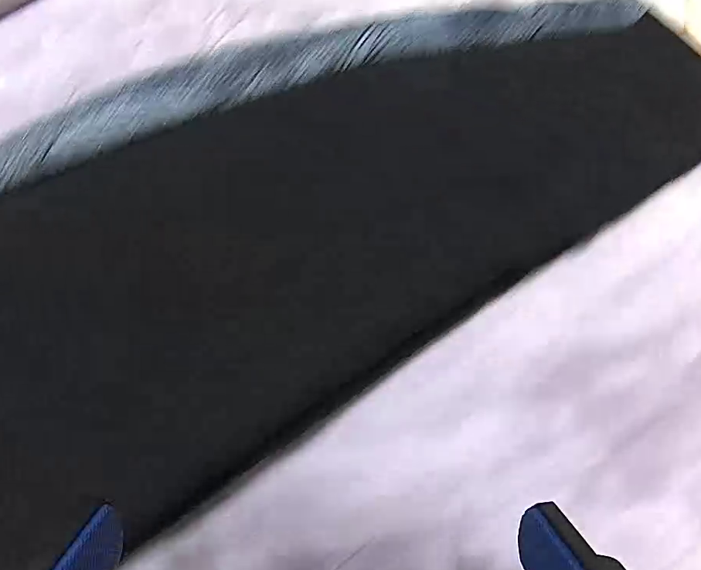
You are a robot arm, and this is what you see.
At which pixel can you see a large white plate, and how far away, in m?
I can't spot any large white plate.
